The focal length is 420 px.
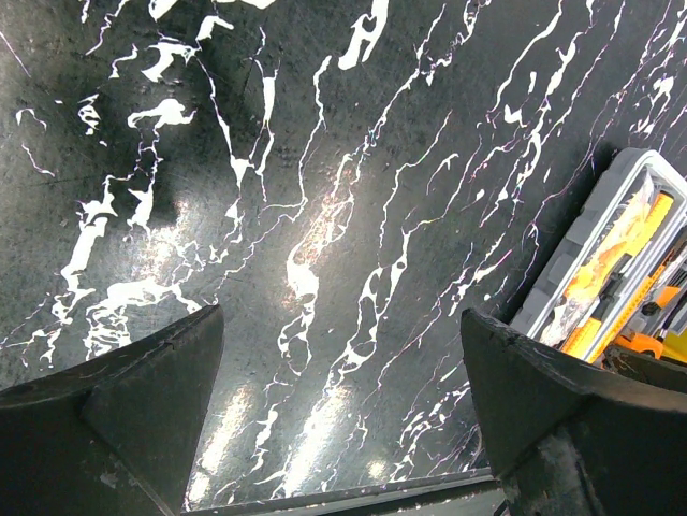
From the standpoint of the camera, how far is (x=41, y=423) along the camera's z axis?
2.38 inches

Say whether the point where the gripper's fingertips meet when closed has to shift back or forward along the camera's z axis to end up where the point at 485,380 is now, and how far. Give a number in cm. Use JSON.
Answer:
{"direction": "back", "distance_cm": 2.8}

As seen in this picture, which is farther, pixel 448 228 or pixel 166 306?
pixel 448 228

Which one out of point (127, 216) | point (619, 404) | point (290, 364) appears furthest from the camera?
point (290, 364)

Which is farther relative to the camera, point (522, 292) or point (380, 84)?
point (522, 292)

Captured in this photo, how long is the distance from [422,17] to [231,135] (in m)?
0.10

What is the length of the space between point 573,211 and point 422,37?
0.648 feet

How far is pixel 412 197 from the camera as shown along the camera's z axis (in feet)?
0.76

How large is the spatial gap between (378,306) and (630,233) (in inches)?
8.59

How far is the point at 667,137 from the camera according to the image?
330 millimetres

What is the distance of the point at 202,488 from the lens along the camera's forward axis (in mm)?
262

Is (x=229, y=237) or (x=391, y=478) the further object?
(x=391, y=478)

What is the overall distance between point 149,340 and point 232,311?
0.10 m

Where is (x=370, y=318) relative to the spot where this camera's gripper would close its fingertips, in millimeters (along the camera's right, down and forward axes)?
(18, 16, 113)

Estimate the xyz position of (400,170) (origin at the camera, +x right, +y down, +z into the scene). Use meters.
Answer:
(0.029, -0.048, 0.219)

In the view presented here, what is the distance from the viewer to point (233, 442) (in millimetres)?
255

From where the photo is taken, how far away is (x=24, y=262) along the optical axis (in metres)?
0.15

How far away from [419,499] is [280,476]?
20.8 cm

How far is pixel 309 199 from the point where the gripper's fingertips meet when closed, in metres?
0.07

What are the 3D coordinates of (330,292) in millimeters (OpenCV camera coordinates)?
(-8, 17, 236)

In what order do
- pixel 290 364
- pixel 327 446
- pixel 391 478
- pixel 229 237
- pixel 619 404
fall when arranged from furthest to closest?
pixel 391 478
pixel 327 446
pixel 290 364
pixel 229 237
pixel 619 404

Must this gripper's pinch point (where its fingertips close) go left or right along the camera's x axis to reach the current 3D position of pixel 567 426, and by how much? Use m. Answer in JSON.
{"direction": "right", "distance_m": 0.043}

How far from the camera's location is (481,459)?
18.02 inches

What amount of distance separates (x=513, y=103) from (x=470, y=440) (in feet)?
1.07

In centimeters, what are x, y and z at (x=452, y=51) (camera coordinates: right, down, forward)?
(5.2, -10.2, 20.0)

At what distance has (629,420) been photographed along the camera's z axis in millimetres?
60

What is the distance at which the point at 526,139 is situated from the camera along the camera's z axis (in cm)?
25.3
